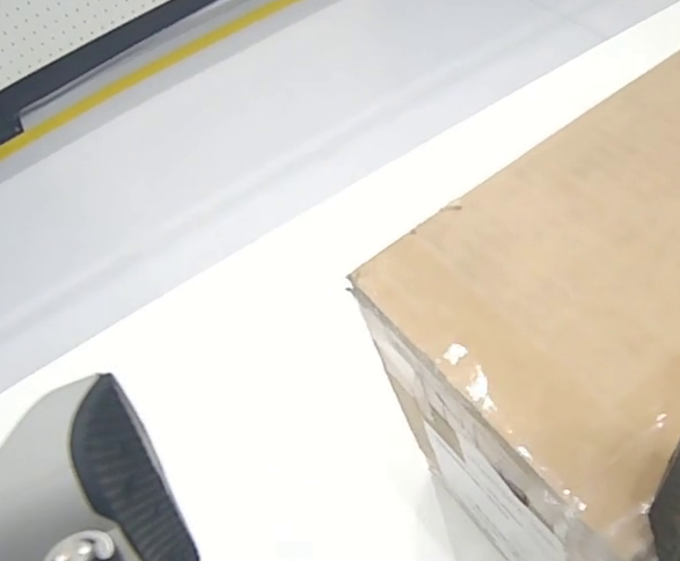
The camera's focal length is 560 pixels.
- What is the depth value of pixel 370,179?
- 46.9 cm
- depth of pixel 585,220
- 16.9 cm
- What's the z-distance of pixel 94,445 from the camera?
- 9.3 cm
